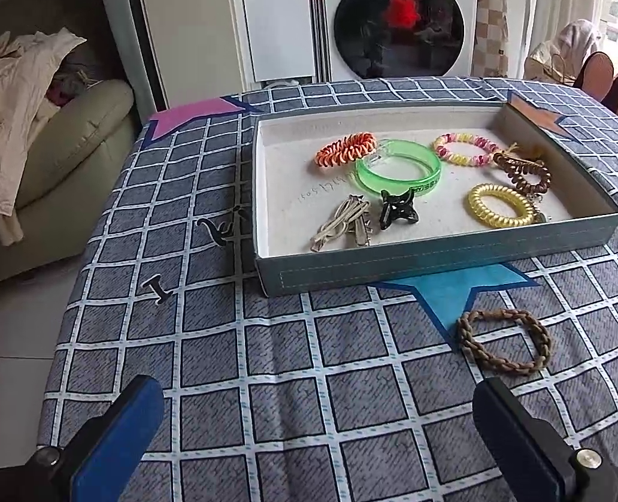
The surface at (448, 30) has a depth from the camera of 114 cm.
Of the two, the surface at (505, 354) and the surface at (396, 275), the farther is the surface at (396, 275).
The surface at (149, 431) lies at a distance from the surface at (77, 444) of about 3 cm.
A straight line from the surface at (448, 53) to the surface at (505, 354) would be 138 cm long.
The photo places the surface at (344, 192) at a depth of 30 cm.
